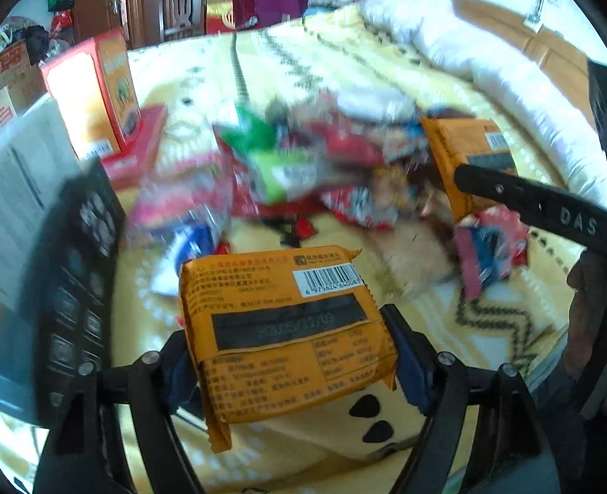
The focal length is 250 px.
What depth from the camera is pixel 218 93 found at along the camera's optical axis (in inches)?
12.92

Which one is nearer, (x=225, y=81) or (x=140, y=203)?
(x=140, y=203)

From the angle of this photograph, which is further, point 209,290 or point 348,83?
point 348,83

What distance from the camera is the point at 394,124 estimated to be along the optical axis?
21.1 cm

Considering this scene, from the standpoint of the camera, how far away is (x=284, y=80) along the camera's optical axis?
386 millimetres

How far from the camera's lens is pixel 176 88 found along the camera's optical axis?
335 mm

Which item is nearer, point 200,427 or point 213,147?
point 200,427

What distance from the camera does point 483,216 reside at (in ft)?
0.688

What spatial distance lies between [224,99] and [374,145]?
262mm

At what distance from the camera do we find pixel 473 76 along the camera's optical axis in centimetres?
42.3

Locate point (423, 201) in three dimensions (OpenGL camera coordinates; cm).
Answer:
(10.3, 3.9, -19.3)

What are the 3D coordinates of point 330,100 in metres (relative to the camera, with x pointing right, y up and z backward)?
(0.030, 0.152, -0.224)

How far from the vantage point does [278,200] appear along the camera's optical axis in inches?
7.27

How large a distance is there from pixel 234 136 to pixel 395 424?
0.762ft

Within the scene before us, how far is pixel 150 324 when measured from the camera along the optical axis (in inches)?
5.20

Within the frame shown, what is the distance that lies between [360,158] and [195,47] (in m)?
0.807

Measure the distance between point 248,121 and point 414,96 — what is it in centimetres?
43.2

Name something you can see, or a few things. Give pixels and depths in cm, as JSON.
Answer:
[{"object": "yellow bedspread", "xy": [499, 312], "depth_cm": 15.2}]
